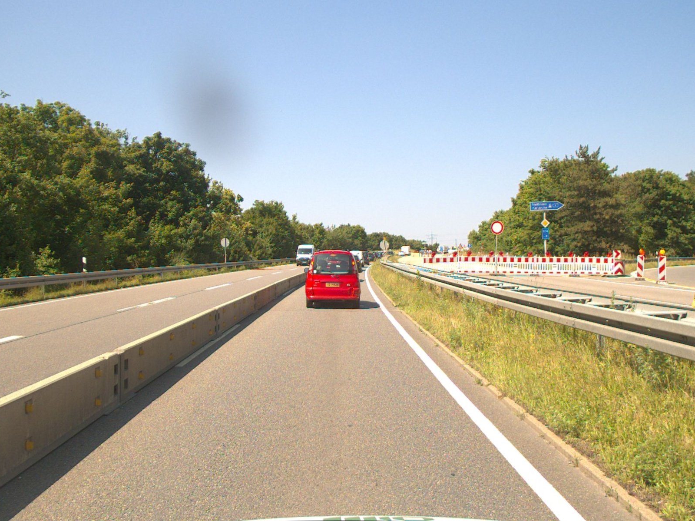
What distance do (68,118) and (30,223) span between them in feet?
97.0

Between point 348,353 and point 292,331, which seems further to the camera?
point 292,331

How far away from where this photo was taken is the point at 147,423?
6.40 m

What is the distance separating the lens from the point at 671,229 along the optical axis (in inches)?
3058

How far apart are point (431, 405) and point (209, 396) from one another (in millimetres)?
2432

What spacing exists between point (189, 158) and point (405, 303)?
49.7 meters

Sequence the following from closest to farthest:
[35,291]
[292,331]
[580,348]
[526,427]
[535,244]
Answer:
[526,427] < [580,348] < [292,331] < [35,291] < [535,244]

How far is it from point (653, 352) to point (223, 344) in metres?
7.43

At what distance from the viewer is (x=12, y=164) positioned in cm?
3443

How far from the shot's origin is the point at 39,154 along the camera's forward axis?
3669 cm

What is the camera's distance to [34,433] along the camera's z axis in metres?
4.95

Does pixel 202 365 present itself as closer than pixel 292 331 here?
Yes

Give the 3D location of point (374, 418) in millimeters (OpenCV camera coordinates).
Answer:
(254, 1437, 6689)

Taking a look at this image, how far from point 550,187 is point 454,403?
73026 millimetres

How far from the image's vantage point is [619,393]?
6733 mm

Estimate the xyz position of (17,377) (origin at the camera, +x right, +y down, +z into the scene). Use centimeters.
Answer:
(-408, 137, 863)

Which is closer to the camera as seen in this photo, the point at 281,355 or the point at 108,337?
the point at 281,355

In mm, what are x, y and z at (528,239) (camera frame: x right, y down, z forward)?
(20279, -2227, 78790)

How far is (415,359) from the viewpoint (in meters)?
10.5

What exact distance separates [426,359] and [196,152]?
61191 millimetres

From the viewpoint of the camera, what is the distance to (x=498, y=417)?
22.0 ft

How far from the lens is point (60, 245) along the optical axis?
3905 cm

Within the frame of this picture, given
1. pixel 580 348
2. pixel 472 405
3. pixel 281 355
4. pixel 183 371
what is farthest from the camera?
pixel 281 355
